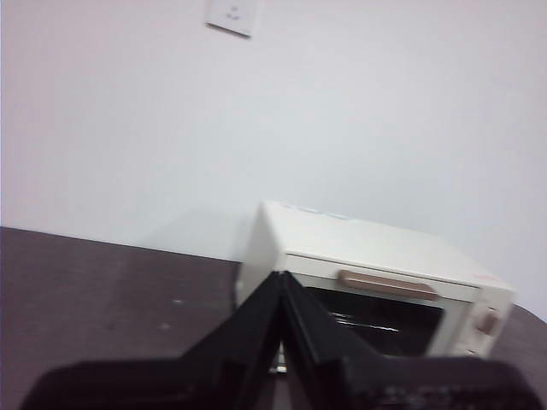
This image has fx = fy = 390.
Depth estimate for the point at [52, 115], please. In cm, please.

71.3

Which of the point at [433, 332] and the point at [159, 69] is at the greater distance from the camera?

point at [159, 69]

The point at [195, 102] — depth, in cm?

75.4

